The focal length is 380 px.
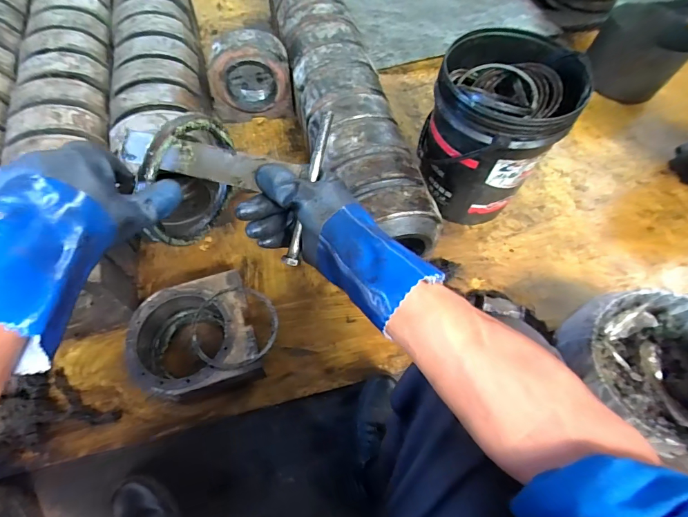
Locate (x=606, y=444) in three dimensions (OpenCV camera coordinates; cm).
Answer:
(17.8, 12.6, 26.0)

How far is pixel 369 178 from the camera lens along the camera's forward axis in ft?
2.68

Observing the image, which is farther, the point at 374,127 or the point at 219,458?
the point at 374,127

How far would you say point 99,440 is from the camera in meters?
0.77

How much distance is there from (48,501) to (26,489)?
46 mm

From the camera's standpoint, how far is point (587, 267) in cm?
105.1

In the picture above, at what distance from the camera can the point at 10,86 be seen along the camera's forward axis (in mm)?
1016

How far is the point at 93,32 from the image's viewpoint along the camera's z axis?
1.11 metres

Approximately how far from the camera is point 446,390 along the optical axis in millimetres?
317

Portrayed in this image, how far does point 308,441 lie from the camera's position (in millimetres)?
788

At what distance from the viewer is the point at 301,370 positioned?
840 mm

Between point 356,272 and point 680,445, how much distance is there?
0.72 metres

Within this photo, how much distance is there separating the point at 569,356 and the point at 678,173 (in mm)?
990

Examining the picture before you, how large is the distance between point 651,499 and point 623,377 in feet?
2.27

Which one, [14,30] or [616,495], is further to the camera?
[14,30]

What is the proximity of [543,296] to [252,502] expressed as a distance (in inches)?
31.70

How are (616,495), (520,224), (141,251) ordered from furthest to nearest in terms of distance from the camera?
(520,224) → (141,251) → (616,495)

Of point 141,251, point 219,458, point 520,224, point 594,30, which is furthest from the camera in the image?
point 594,30

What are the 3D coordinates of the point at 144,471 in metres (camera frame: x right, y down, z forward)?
(-0.393, 0.420, 0.757)

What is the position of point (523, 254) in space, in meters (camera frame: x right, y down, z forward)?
(0.493, -0.012, 1.058)

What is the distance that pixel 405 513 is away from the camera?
0.37m

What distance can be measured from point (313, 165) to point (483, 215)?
795mm

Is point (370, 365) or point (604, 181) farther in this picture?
point (604, 181)
